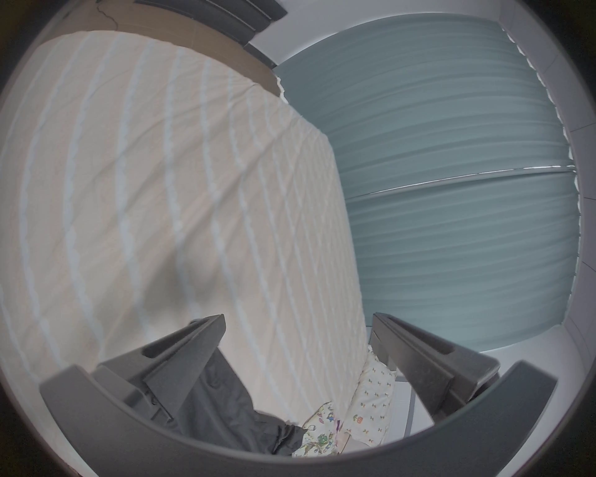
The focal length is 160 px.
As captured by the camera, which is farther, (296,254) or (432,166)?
(432,166)

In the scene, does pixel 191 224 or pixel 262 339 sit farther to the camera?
pixel 262 339

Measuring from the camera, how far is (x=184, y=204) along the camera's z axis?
0.710ft

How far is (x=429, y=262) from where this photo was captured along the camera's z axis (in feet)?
3.430

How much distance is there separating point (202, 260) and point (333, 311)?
1.873 feet

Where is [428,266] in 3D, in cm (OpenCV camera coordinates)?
(104.4, 22.8, 105.5)

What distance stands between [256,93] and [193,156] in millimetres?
343

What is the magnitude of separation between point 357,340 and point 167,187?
1.161 metres

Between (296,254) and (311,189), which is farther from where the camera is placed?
(311,189)

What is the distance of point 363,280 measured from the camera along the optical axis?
1.375m

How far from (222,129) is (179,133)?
0.101 meters

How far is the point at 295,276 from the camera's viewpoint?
0.440 m

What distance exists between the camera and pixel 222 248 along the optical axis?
0.882 ft

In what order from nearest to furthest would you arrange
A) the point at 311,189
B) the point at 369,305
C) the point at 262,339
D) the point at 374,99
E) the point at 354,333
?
the point at 262,339
the point at 311,189
the point at 354,333
the point at 374,99
the point at 369,305

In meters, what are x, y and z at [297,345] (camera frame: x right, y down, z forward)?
(0.000, 0.301, 0.401)

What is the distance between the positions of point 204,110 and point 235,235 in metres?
0.271

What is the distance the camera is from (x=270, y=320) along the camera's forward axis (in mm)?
337

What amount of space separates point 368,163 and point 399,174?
0.844 feet

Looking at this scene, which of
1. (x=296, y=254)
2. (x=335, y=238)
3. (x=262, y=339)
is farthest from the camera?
(x=335, y=238)

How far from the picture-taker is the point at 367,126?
42.49 inches

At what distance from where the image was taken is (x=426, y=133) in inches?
33.97

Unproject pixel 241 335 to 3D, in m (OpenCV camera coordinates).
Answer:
(-0.107, 0.185, 0.268)

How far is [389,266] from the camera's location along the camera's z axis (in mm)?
1225
